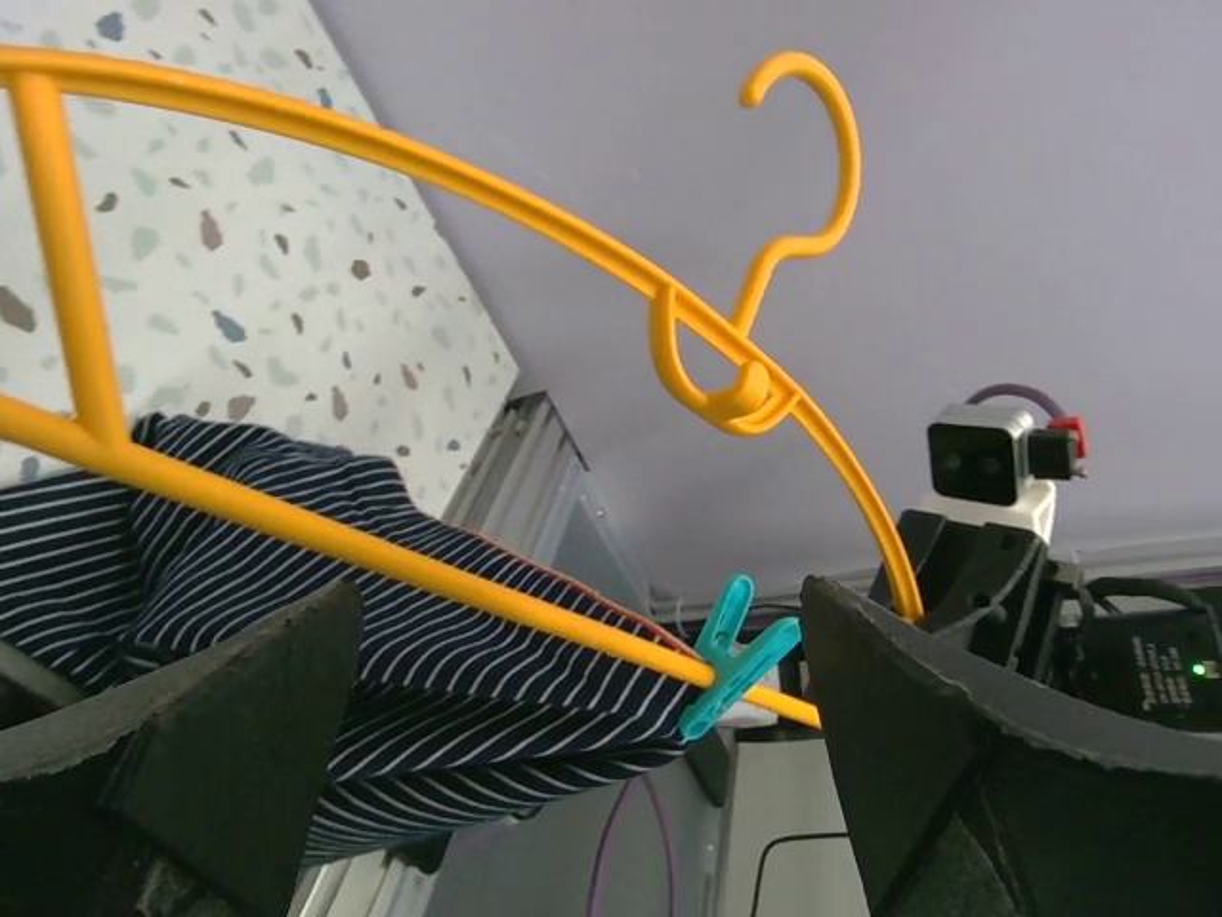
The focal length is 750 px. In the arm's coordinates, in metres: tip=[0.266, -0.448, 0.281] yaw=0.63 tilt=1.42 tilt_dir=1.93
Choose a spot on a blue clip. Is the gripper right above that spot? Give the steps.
Blue clip: pixel (736, 669)
Where the gripper would land: (42, 662)
Offset right in the image ≈ 0.086 m
Offset up in the image ≈ -0.004 m
Image right, in the arm's axes = (cos(yaw), sin(yaw)) = (cos(0.63), sin(0.63)) = (0.808, 0.589)
Image up, in the arm's axes = (-sin(yaw), cos(yaw)) = (-0.589, 0.808)
Move = offset right × image right + offset up × image up = 0.086 × (0.808, 0.589) + (-0.004) × (-0.589, 0.808) = (0.072, 0.047) m
Goal = tip + move = (0.266, -0.448) + (0.072, 0.047) = (0.338, -0.401) m
Distance to move = √(0.072² + 0.047²) = 0.086 m
Lined up (within 0.02 m)? 0.086 ≥ 0.02, so no
